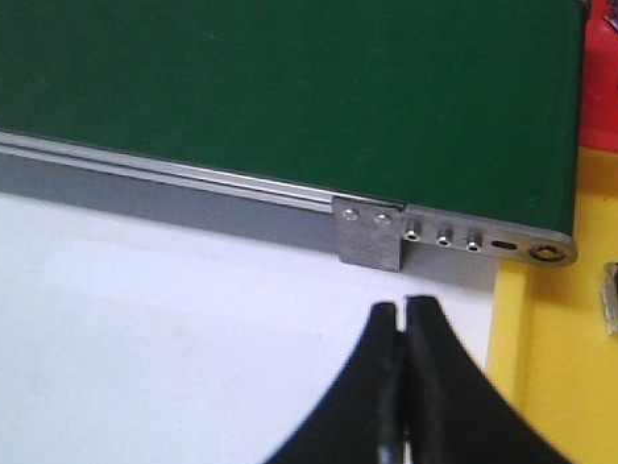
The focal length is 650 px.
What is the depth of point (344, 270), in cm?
35.4
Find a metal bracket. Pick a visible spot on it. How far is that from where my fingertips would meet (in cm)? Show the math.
Where the fingertips would meet: at (415, 351), depth ≈ 11.7 cm
Metal bracket: at (369, 231), depth ≈ 31.6 cm
Ahead = object depth - fingertip depth = 31.6 - 11.7 = 19.9 cm
Right of the fingertips ≈ -1.7 cm
Down from the fingertips ≈ -0.4 cm
Straight-line distance = √(ahead² + right² + down²) = √(19.9² + (-1.7)² + (-0.4)²) = 20.0 cm
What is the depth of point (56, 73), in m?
0.329
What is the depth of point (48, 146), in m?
0.311
